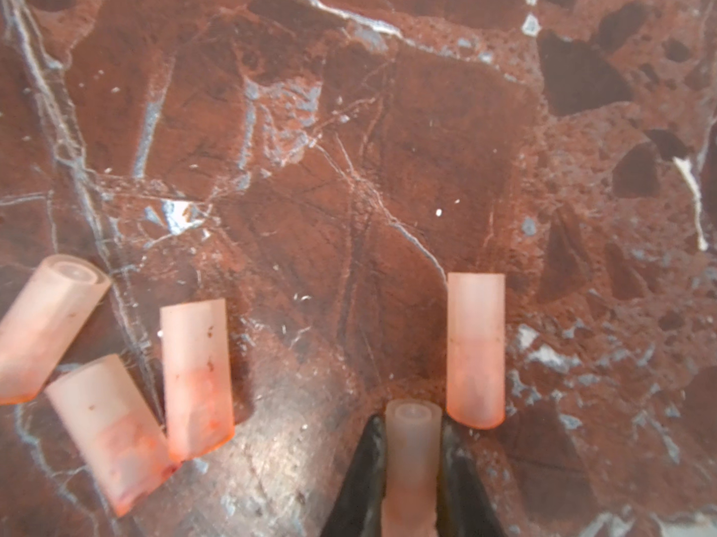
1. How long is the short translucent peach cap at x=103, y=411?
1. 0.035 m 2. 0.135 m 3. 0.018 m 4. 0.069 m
1.
